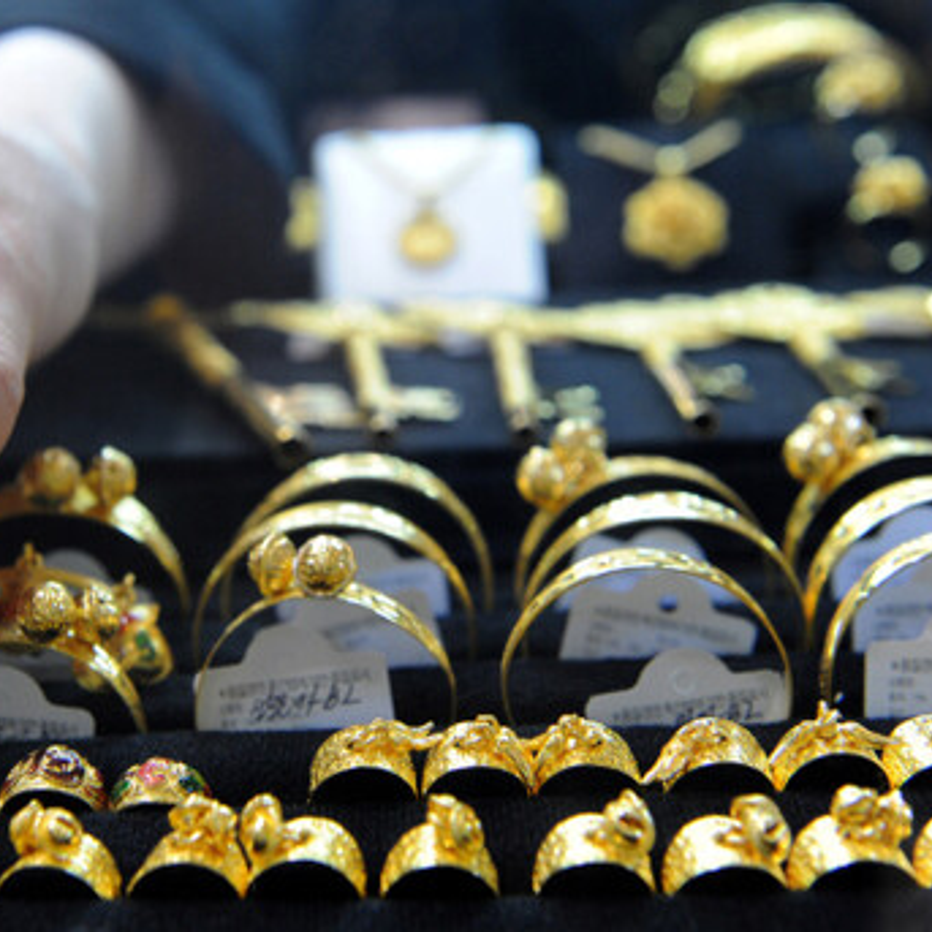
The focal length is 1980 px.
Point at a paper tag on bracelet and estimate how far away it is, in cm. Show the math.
Location: (694, 694)
Edges: (590, 699), (786, 688)
Apparent size = sqrt((786 - 590)^2 + (699 - 688)^2) = 196 px
Actual size: about 4.0 cm
Distance from the camera = focal length * actual size / apparent size = 1980 * 4.0 / 196 = 40.4 cm
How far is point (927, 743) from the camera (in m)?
0.375
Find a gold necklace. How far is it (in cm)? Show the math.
Location: (669, 194)
Edges: (607, 126), (705, 256)
Apparent size = sqrt((705 - 607)^2 + (256 - 126)^2) = 163 px
Actual size: about 5.9 cm
Distance from the camera = focal length * actual size / apparent size = 1980 * 5.9 / 163 = 71.7 cm
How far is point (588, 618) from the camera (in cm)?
42.1
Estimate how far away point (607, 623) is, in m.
0.421
